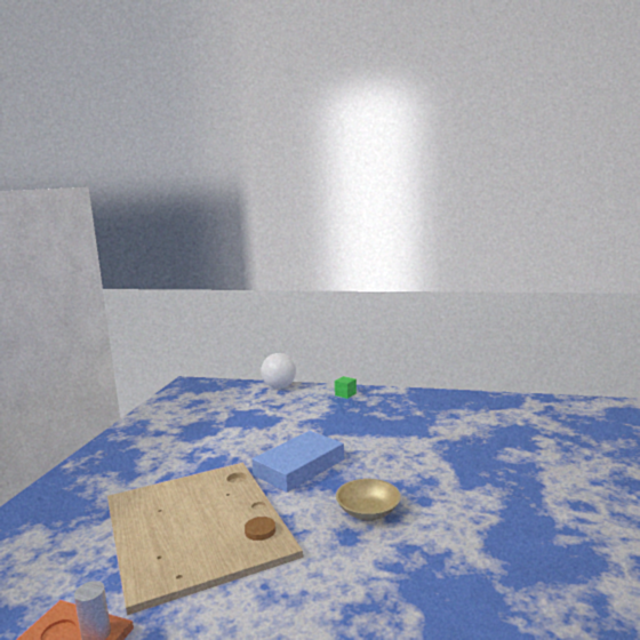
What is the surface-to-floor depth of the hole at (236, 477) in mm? About 8 millimeters.
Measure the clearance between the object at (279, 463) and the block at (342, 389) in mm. About 189 millimeters.
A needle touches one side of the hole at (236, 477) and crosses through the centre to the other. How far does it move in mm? About 27 millimeters.
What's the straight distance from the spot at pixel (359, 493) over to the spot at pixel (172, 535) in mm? About 225 millimeters.
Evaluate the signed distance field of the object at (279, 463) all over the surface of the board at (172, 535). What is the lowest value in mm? About 5 millimeters.
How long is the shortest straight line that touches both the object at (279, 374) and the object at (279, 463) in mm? About 223 millimeters.
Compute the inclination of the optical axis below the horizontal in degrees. About 14 degrees.
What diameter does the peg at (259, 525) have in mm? About 35 millimeters.
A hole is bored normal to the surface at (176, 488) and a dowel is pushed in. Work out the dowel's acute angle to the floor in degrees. About 90 degrees.
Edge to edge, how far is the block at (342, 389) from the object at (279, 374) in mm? About 83 millimeters.
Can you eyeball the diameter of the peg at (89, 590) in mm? About 24 millimeters.
